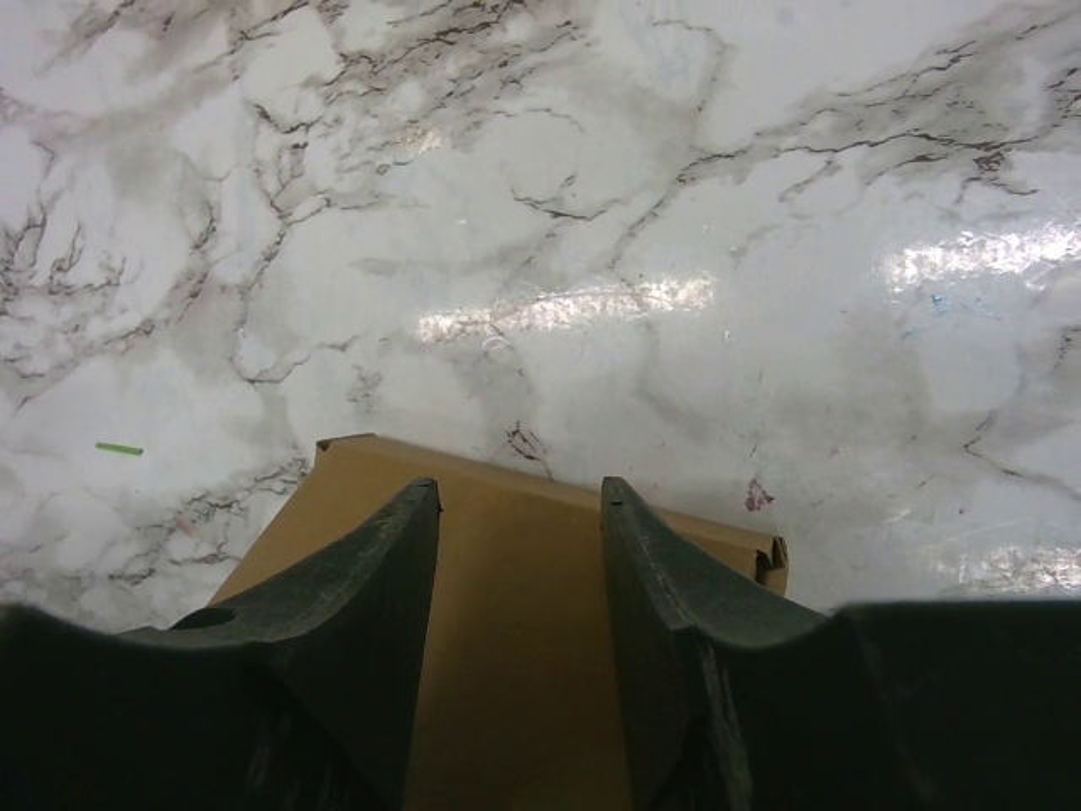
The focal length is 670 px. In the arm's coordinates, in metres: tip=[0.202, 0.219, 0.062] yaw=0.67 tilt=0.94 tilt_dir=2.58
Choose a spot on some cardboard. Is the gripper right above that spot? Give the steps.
Cardboard: pixel (519, 730)
Going straight down, the gripper lands at: (566, 483)
Gap right in the picture: about 0.002 m
Gap up in the picture: about -0.050 m
Picture right, in the arm's axes = (cos(yaw), sin(yaw)) = (cos(0.67), sin(0.67)) = (0.784, 0.621)
Picture up, in the arm's axes = (-sin(yaw), cos(yaw)) = (-0.621, 0.784)
Move = gap right * picture right + gap up * picture up = 0.002 * (0.784, 0.621) + (-0.050) * (-0.621, 0.784) = (0.033, -0.038) m
Goal = tip + move = (0.202, 0.219) + (0.033, -0.038) = (0.235, 0.181) m
Distance to move = sqrt(0.033^2 + (-0.038)^2) = 0.050 m
Lined up (within 0.02 m)? 0.050 >= 0.02, so no
